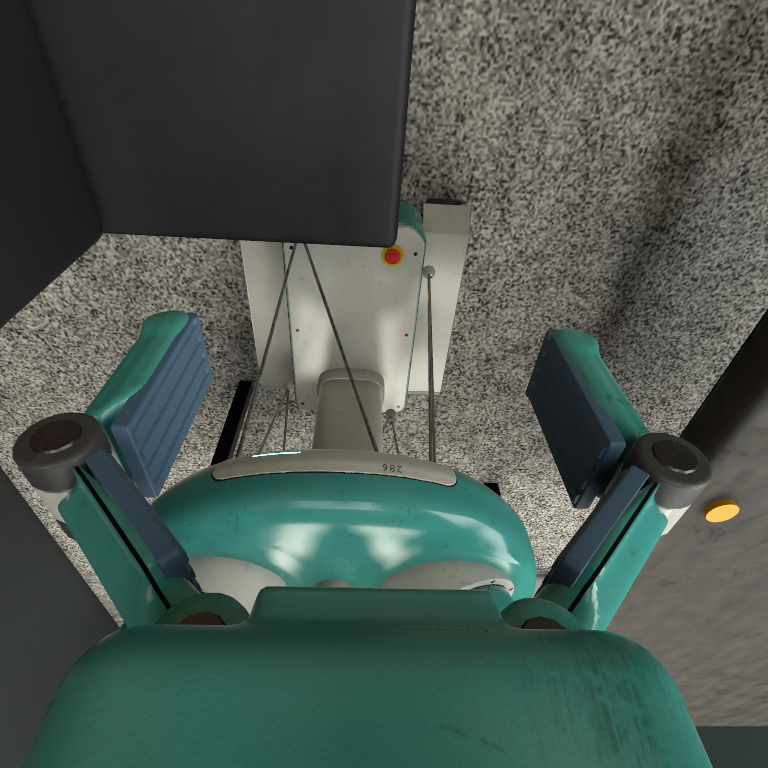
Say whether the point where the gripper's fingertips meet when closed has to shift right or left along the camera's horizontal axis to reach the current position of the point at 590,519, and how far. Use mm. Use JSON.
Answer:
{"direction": "right", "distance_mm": 41}

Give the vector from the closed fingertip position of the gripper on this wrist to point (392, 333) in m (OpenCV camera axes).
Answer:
(0.023, -0.111, 0.955)

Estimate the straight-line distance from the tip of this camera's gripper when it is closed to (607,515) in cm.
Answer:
7.6

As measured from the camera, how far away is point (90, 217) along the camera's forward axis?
60.8cm

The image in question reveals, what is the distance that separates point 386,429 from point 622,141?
3.457 feet

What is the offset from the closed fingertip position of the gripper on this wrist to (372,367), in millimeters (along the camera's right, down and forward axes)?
(-26, -32, 1020)

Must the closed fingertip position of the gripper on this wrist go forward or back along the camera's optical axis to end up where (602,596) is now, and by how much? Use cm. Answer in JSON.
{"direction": "back", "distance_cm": 5.8}

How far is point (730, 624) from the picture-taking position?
2.843ft

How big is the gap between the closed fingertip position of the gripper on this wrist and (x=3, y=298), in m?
0.511

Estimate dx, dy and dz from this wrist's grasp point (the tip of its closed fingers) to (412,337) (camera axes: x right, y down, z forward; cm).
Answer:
(7.1, -10.2, 96.4)

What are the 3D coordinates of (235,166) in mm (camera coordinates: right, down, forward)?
(-194, -284, 602)

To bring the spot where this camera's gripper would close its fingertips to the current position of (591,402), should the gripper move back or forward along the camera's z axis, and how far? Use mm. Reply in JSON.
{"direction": "back", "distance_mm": 29}

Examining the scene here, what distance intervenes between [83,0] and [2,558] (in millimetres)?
1985

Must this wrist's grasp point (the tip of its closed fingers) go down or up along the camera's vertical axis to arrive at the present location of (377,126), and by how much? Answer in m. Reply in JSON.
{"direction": "up", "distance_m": 0.312}

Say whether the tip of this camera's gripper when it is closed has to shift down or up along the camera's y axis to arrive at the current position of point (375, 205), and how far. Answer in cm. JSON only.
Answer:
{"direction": "up", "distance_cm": 23.8}

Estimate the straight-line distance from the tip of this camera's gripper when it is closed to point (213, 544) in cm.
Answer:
44.0

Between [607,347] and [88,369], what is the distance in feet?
5.224

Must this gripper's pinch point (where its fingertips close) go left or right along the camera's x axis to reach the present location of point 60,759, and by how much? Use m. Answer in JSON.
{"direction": "left", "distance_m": 0.027}

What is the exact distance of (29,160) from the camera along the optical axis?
19.49 inches

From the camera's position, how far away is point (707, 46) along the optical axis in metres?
0.919
